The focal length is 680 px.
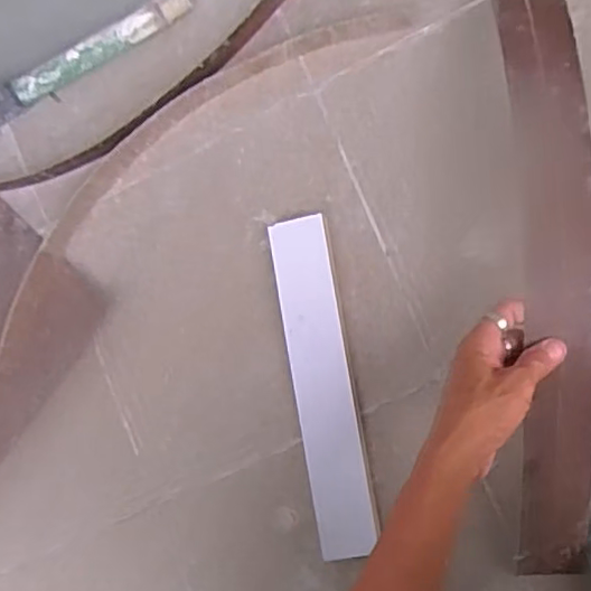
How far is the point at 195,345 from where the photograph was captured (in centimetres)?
67.3

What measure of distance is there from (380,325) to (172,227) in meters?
0.232

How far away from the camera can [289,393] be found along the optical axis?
634 mm

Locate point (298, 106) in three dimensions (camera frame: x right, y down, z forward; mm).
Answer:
(8, -174, 682)

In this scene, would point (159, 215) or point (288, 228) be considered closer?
point (288, 228)

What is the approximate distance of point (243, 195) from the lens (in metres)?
0.684

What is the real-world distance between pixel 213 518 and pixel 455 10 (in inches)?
20.47

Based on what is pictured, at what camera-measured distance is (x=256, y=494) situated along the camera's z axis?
24.63 inches

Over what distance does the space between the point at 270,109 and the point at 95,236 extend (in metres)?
0.215

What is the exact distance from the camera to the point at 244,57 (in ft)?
2.280

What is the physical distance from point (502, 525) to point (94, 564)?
0.391m

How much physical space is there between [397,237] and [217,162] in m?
0.194

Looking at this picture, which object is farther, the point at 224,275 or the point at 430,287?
the point at 224,275

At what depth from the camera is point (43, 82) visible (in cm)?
75.9

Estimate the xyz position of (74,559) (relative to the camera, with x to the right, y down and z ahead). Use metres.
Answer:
(-0.212, 0.258, 0.661)

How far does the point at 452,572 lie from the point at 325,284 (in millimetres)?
283

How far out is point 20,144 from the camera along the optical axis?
0.780 m

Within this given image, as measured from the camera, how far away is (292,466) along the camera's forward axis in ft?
2.023

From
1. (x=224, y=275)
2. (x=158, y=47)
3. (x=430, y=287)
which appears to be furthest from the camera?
(x=158, y=47)

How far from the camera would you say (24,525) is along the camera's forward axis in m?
0.684

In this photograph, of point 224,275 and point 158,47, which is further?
point 158,47

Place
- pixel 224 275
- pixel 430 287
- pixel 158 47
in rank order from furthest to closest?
pixel 158 47 > pixel 224 275 > pixel 430 287

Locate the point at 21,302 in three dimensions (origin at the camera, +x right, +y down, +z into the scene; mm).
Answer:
(-262, 13, 715)
